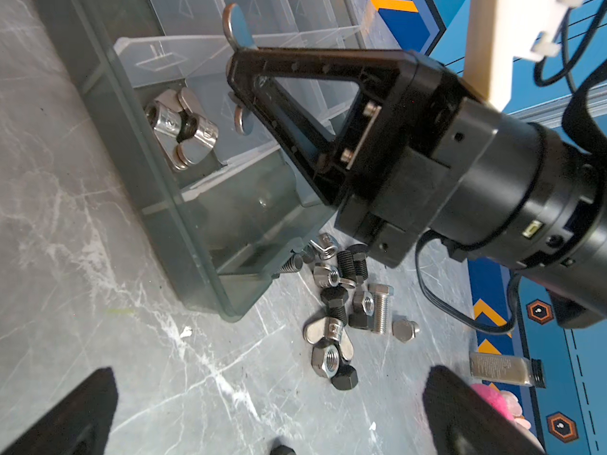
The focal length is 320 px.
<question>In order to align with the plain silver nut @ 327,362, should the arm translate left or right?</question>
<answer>right</answer>
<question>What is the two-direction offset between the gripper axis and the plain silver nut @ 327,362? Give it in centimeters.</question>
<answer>5.0 cm to the right; 15.4 cm down</answer>
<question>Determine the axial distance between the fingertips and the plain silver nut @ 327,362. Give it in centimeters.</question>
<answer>around 13.0 cm</answer>
